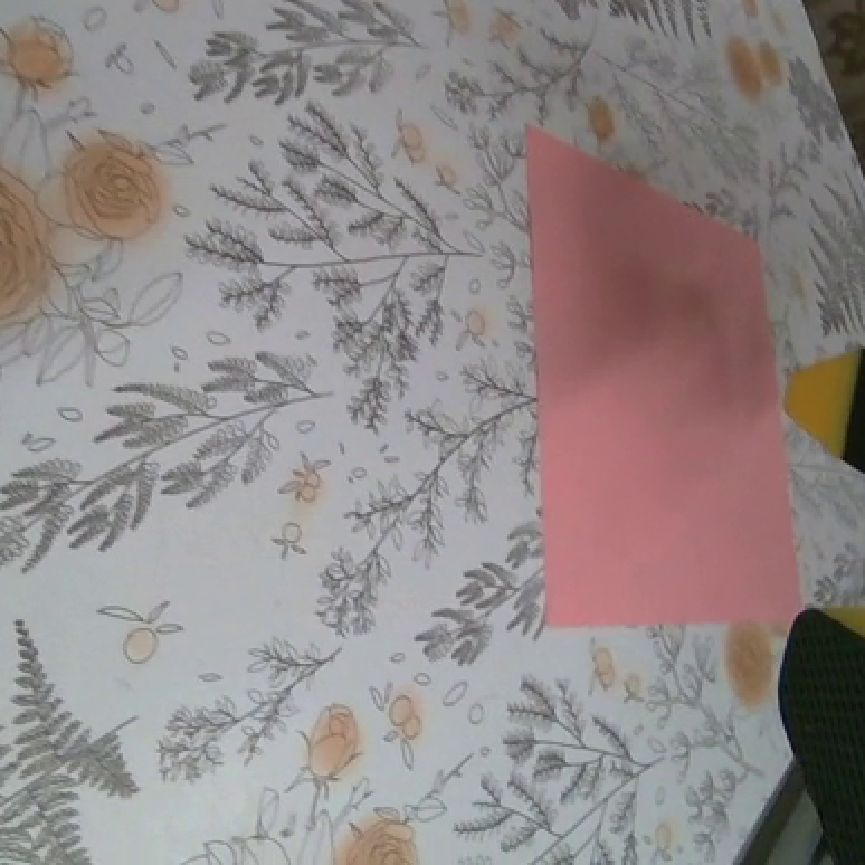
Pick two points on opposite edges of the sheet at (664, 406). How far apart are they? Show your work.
Actual span ≈ 19.6 cm
Edges: (656, 190), (674, 623)
Span in pixels = √((674 - 656)² + (623 - 190)²) = 433 px
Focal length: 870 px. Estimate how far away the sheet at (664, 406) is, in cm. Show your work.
Distance from the camera = focal length × actual span / span in pixels = 870 × 19.6 / 433 = 39.4 cm
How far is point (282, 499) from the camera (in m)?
0.244
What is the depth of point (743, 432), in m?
0.419
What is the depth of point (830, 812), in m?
0.085
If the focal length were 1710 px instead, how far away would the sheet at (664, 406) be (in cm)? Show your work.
Distance from the camera = focal length × actual span / span in pixels = 1710 × 19.6 / 433 = 77.4 cm
